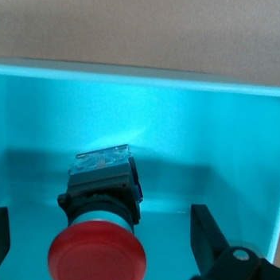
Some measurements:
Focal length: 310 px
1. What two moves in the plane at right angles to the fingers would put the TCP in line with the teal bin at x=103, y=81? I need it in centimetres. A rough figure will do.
right by 0 cm, up by 7 cm
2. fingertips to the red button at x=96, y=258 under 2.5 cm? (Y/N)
N
